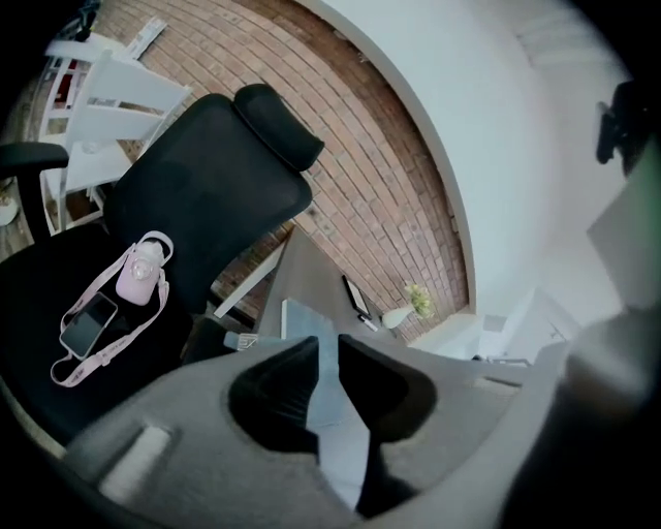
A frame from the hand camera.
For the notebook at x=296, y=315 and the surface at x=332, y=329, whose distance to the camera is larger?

the surface at x=332, y=329

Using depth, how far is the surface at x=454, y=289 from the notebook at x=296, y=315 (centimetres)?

about 132.7 centimetres

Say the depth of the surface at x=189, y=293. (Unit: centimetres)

about 36.1 centimetres

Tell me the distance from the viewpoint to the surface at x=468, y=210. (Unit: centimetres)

about 57.7 centimetres

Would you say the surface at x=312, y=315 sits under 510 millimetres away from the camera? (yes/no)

yes

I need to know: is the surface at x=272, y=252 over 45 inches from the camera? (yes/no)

no

